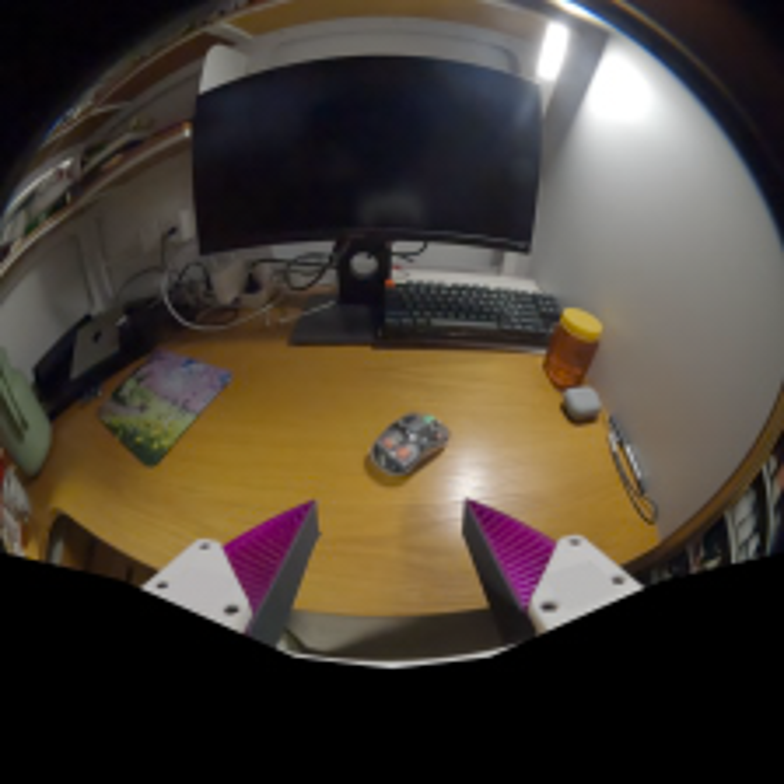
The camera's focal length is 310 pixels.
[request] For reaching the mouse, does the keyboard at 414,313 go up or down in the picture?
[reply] down
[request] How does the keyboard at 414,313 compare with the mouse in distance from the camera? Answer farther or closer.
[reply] farther
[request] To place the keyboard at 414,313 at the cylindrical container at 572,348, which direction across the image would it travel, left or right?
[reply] right
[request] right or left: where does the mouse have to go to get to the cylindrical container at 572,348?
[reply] right
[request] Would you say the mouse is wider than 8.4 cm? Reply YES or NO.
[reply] NO
